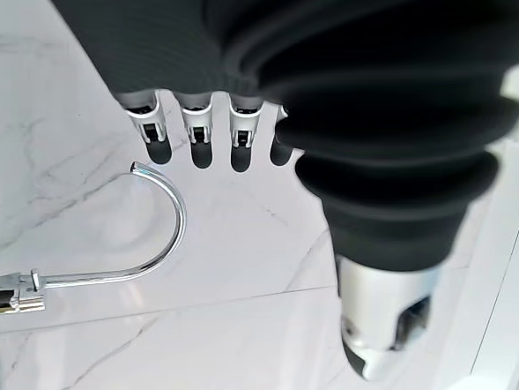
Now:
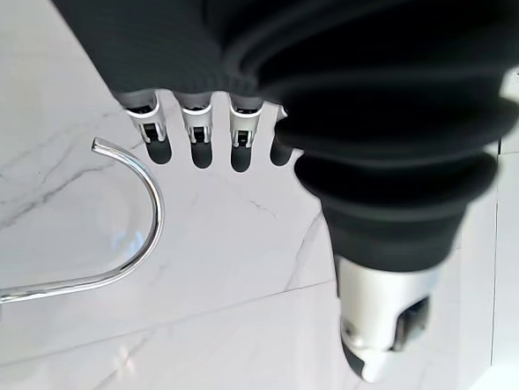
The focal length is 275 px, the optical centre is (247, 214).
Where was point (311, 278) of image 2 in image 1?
[311, 282]
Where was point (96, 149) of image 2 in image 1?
[134, 172]
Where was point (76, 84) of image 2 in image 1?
hidden
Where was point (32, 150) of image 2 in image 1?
[76, 154]
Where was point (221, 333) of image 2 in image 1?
[221, 321]
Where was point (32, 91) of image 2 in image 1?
[80, 99]
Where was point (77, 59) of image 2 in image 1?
hidden
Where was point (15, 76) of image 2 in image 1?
[66, 85]
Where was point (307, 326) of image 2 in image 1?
[299, 323]
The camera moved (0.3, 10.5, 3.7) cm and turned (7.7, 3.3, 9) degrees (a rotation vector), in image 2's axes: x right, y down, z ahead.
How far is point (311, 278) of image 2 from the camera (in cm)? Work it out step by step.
Same point in image 1: (311, 282)
Lens distortion: small
Without the rotation = (311, 282) rotated by (-7.7, -3.3, -9) degrees = (310, 311)
Disparity in y = 311 - 278 = 33 px
Pixels from centre = 311 - 214 = 97 px
Depth = (focal length · move down - pixels from centre · move ahead) / disparity = (275 · 10.5 - 97 · 3.7) / 33 = (2887.5 - 358.9) / 33 = 2528.6 / 33 = 76.6 cm
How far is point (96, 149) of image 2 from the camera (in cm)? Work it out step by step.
Same point in image 1: (134, 172)
Lens distortion: small
Without the rotation = (134, 172) rotated by (-7.7, -3.3, -9) degrees = (114, 228)
Disparity in y = 228 - 149 = 79 px
Pixels from centre = 228 - 214 = 14 px
Depth = (focal length · move down - pixels from centre · move ahead) / disparity = (275 · 10.5 - 14 · 3.7) / 79 = (2887.5 - 51.8) / 79 = 2835.7 / 79 = 35.9 cm
